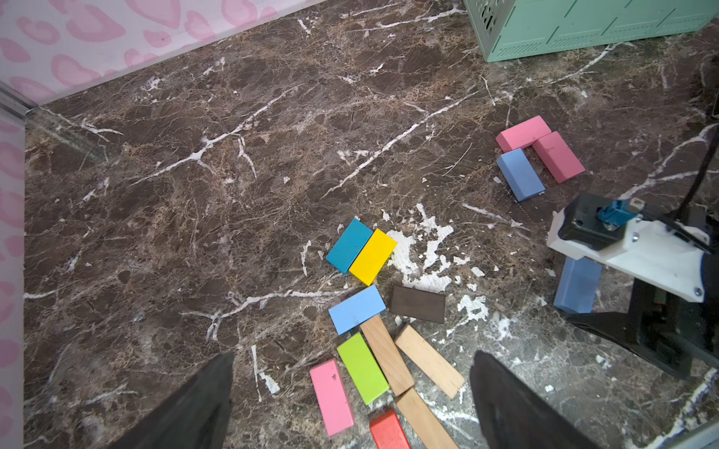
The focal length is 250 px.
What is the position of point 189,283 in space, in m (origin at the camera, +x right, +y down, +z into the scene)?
(-0.206, 0.071, 0.320)

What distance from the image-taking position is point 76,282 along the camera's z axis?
32.9 cm

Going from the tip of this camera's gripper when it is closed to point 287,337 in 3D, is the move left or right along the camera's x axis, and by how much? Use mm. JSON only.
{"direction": "left", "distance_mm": 75}

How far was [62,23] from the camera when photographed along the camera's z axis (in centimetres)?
37.7

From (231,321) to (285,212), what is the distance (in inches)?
5.55

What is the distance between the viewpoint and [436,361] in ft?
0.870

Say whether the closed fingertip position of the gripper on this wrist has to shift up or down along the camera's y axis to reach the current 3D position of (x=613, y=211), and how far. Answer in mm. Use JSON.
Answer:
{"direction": "up", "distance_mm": 59}

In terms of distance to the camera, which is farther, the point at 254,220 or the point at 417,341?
the point at 254,220

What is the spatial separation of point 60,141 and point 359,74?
483mm

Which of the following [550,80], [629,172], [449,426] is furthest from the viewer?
[550,80]

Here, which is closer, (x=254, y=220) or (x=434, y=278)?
(x=434, y=278)

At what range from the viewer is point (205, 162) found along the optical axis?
0.369 m

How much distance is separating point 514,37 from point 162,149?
0.535m

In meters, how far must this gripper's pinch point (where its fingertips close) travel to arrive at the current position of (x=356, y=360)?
0.195

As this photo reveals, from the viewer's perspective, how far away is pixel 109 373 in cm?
29.5

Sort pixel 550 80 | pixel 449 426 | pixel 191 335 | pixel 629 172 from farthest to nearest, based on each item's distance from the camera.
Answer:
pixel 550 80 > pixel 629 172 > pixel 191 335 > pixel 449 426

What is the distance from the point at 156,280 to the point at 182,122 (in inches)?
8.97

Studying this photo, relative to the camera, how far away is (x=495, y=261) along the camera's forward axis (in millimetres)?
306

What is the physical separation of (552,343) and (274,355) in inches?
12.30

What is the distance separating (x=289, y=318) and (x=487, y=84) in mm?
419

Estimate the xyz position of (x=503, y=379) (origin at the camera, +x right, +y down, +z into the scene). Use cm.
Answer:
(4.9, 4.7, 8.1)

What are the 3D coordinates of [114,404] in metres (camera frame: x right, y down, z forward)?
(-0.270, 0.193, 0.286)

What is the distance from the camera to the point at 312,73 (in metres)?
0.405

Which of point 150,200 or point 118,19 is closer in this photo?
point 150,200

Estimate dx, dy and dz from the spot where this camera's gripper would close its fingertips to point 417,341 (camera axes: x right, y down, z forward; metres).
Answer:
(0.071, 0.068, 0.176)

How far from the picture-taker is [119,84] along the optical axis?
1.389ft

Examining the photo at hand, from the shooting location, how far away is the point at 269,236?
331mm
